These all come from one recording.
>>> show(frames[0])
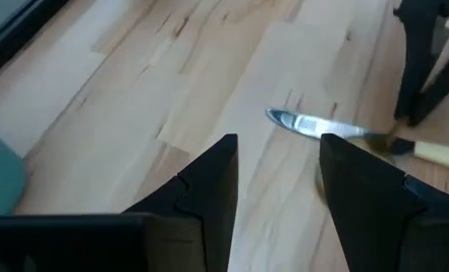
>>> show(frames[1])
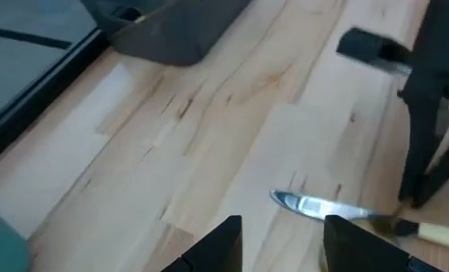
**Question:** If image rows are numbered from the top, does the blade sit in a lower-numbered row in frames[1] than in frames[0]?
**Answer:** no

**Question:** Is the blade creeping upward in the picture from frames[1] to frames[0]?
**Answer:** yes

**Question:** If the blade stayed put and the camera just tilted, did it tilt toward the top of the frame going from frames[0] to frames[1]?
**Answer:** yes

